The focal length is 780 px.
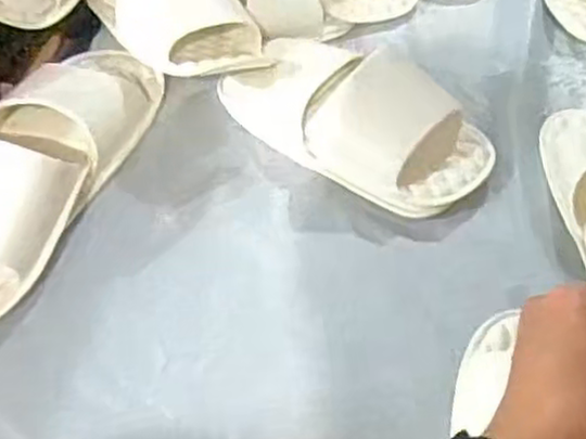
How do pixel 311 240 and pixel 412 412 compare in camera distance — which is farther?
pixel 311 240

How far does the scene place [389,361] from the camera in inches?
19.63

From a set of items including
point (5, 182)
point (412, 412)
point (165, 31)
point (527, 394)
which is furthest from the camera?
point (165, 31)

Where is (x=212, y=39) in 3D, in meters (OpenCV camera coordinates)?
(-0.064, -0.146, 0.639)

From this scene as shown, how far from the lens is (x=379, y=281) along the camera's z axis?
21.36 inches

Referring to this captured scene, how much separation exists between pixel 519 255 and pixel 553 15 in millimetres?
306

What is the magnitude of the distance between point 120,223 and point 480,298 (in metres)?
0.264

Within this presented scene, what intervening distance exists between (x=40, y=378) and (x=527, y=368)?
0.292 meters

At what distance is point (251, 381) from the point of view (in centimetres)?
50.3

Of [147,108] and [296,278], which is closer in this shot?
[296,278]

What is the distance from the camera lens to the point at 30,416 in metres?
0.478

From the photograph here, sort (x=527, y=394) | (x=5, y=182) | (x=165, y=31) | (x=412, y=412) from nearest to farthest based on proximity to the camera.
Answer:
(x=527, y=394) → (x=412, y=412) → (x=5, y=182) → (x=165, y=31)

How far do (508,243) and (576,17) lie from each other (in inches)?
11.66

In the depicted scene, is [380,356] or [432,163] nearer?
[380,356]

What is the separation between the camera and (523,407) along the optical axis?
0.379m

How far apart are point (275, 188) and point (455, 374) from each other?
207 millimetres

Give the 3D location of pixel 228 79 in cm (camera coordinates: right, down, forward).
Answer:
(-5.3, -11.7, 66.2)

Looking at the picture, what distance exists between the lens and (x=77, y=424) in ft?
1.570

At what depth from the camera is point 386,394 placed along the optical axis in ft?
1.586

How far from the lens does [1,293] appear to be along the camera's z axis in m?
0.523

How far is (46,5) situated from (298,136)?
8.74 inches

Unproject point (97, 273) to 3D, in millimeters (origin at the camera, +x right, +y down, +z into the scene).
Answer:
(-133, 37, 553)

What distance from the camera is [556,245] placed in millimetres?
551
